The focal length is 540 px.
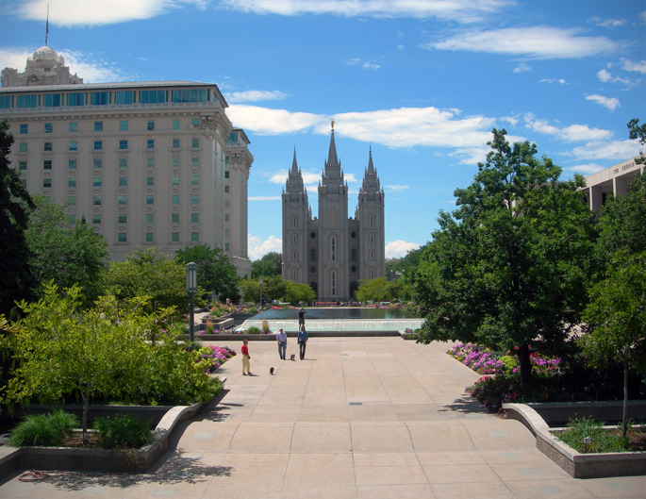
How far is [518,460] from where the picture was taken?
30.7ft

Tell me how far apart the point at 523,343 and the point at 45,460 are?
9.87 metres

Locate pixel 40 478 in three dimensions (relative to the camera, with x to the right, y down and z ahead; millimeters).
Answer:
(-4488, 3635, 8516)

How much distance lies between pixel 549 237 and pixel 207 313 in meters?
34.7

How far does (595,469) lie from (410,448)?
3074 millimetres

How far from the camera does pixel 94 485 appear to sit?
27.3 ft

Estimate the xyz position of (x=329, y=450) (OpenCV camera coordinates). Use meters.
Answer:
(0.12, 3.71, 9.91)

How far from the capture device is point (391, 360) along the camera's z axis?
2048 centimetres

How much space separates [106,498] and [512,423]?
7862mm

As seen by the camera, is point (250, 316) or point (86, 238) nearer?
point (86, 238)

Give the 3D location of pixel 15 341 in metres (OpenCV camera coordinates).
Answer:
(-5.36, 1.61, 9.37)

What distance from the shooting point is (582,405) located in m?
11.7

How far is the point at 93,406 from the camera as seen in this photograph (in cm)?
1167

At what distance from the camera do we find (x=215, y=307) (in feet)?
140

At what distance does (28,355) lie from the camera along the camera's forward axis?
355 inches

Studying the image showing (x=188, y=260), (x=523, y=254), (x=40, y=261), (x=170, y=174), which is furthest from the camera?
(x=170, y=174)

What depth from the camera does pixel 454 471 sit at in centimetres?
887

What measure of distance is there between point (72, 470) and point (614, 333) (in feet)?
31.4

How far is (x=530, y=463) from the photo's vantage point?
9.20 m

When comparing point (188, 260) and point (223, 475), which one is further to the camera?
point (188, 260)

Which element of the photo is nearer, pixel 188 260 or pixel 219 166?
pixel 188 260

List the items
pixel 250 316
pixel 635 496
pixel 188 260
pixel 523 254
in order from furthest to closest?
pixel 188 260 → pixel 250 316 → pixel 523 254 → pixel 635 496

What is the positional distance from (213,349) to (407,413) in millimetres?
10124
